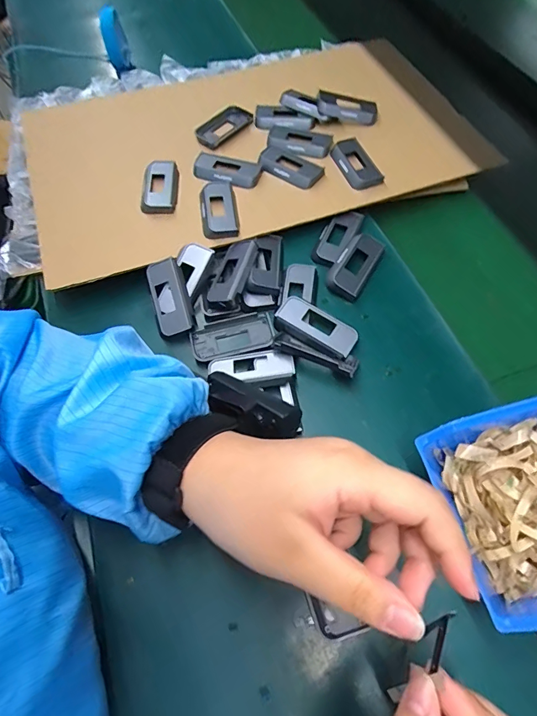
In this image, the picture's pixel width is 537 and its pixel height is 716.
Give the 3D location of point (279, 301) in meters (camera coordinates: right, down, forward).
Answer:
(0.011, -0.053, 0.382)

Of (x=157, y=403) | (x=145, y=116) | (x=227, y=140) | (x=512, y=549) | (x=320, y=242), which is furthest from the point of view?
(x=145, y=116)

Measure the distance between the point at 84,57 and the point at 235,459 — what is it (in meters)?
0.705

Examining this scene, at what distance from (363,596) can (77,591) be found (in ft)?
0.599

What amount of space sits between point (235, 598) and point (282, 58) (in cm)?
63.7

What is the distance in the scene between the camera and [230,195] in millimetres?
427

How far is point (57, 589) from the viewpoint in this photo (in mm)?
235

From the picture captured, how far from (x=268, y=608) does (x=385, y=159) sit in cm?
44.8

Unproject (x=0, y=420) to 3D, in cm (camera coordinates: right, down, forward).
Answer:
(-18.5, 4.3, 27.8)

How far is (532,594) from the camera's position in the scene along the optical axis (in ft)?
0.855

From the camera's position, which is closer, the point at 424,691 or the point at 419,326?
the point at 424,691

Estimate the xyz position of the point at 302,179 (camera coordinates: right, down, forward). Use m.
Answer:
(0.037, -0.194, 0.438)

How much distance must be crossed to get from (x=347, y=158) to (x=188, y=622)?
1.525ft

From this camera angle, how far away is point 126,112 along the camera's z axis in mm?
524

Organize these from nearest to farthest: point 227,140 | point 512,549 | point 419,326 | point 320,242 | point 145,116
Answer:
point 512,549 < point 419,326 < point 320,242 < point 227,140 < point 145,116

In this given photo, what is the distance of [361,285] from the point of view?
15.34 inches

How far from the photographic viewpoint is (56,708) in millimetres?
202

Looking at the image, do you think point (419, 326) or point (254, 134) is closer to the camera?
point (419, 326)

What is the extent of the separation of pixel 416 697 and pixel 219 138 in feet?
1.696

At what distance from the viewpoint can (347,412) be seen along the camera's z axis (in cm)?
34.8

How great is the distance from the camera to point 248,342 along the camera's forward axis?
0.374 metres

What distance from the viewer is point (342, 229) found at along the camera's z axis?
0.421 metres

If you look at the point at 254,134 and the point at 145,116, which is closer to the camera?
the point at 254,134
